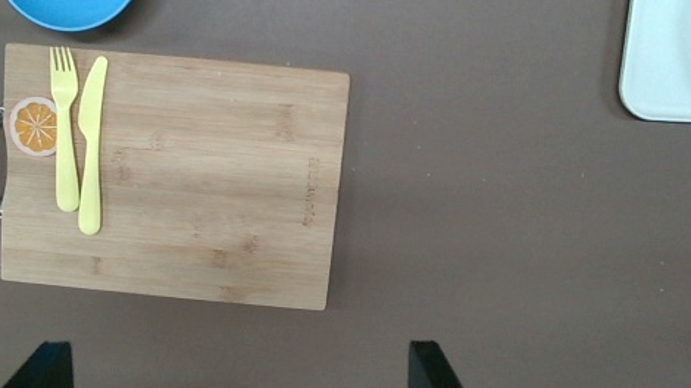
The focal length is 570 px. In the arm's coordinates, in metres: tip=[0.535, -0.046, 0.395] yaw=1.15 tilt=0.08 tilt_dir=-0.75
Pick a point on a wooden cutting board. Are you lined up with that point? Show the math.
Wooden cutting board: at (222, 150)
Going straight down, the gripper lands at: (278, 135)
Gap right in the image ~ -0.054 m
Gap up in the image ~ -0.014 m
Image right, in the arm's axes = (cos(yaw), sin(yaw)) = (cos(1.15), sin(1.15)) = (0.408, 0.913)
Image up, in the arm's axes = (-sin(yaw), cos(yaw)) = (-0.913, 0.408)
Move = gap right * image right + gap up * image up = -0.054 * (0.408, 0.913) + (-0.014) * (-0.913, 0.408) = (-0.009, -0.055) m
Target = tip + move = (0.535, -0.046) + (-0.009, -0.055) = (0.526, -0.101) m
Distance to move = sqrt((-0.009)**2 + (-0.055)**2) = 0.056 m
Lined up (within 0.02 m)? 0.056 >= 0.02, so no
